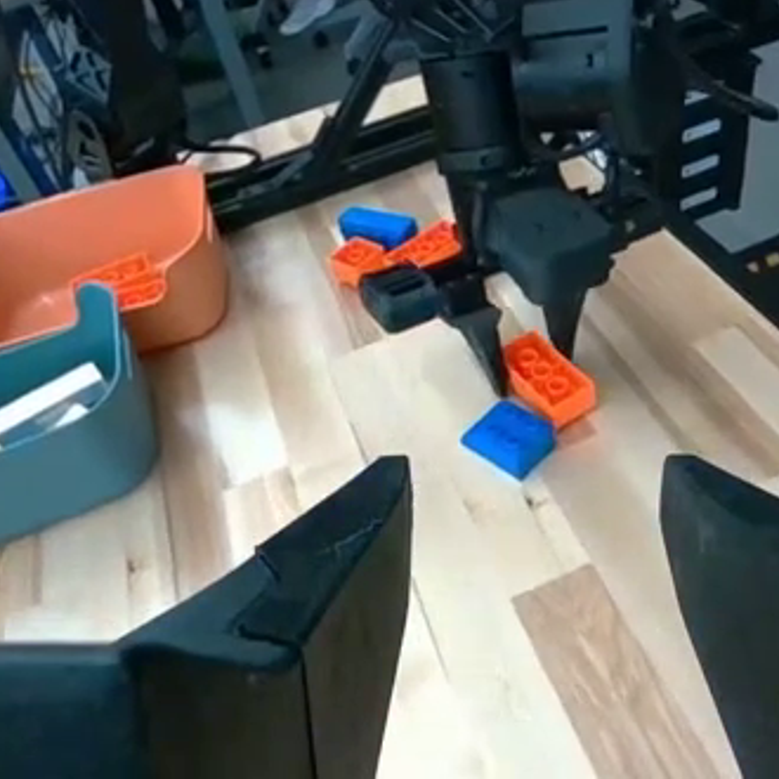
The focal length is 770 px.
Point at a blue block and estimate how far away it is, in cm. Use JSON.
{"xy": [513, 437], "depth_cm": 44.5}
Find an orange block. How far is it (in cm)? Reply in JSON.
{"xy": [548, 381], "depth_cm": 46.8}
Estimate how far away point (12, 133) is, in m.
1.92
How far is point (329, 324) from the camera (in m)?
0.57
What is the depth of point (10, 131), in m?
1.90
